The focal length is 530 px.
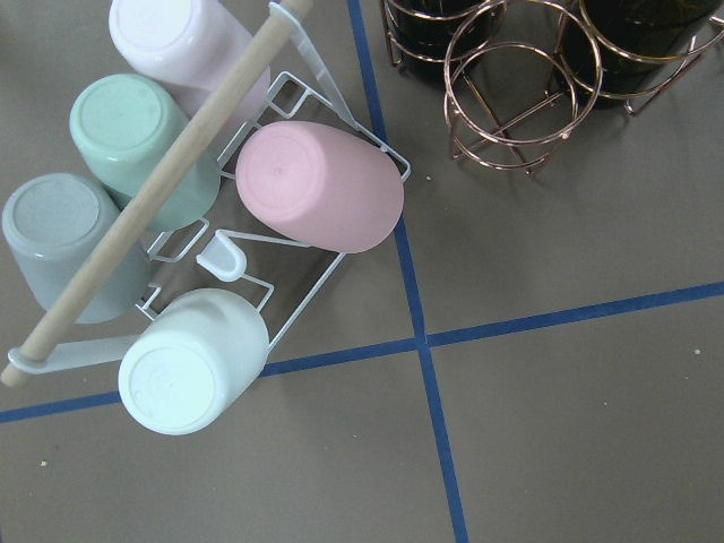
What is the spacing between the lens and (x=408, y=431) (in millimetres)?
412

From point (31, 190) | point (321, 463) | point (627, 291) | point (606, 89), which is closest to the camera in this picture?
point (31, 190)

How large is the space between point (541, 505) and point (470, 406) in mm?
90

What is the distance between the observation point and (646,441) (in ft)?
1.273

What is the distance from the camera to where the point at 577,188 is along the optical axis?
0.400 meters

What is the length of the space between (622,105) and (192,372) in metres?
0.358

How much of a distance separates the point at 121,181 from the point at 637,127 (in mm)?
362

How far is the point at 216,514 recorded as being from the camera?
1.416 feet

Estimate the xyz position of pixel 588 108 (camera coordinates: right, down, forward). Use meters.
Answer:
(0.128, -0.095, 0.298)

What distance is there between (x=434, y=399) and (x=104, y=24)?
42.6 cm

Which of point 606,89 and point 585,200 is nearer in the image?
point 606,89

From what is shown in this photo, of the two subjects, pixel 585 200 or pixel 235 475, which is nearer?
pixel 585 200

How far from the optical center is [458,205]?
412 mm

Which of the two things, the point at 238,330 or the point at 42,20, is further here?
the point at 42,20

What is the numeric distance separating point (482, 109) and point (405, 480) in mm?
296

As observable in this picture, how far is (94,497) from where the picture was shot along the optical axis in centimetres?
44.7

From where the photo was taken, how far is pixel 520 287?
404 mm

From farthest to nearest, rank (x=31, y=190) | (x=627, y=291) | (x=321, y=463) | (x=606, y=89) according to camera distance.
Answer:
(x=321, y=463), (x=627, y=291), (x=606, y=89), (x=31, y=190)

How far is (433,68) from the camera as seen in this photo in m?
0.398

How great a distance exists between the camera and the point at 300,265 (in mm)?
427

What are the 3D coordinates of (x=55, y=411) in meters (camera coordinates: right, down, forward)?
(-0.265, 0.118, 0.454)

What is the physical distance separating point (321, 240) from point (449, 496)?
0.772 feet

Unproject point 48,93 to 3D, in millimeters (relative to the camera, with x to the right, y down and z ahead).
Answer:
(-277, -160, 462)
